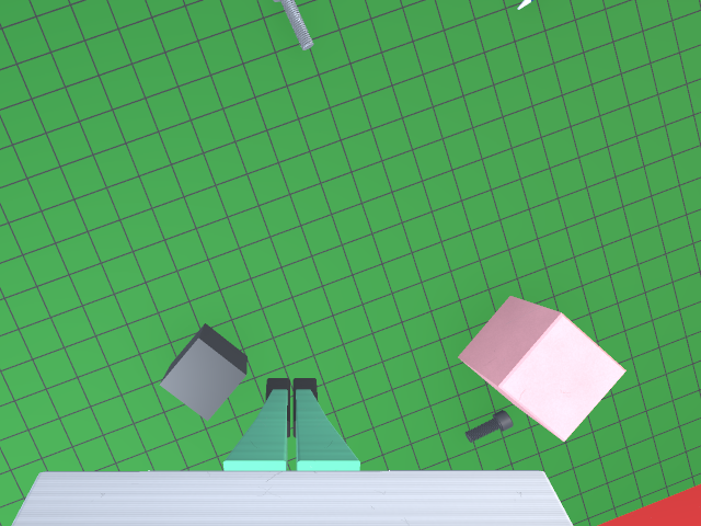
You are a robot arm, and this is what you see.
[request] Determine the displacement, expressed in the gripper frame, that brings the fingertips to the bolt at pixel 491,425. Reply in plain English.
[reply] Should be 4.1 inches right, 3.0 inches down and 1.9 inches forward.
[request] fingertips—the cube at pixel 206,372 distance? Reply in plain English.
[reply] The cube at pixel 206,372 is 2.3 inches away.
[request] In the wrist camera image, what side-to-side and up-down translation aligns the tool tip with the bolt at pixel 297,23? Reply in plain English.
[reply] I'd say 0.1 inches right and 4.2 inches up.
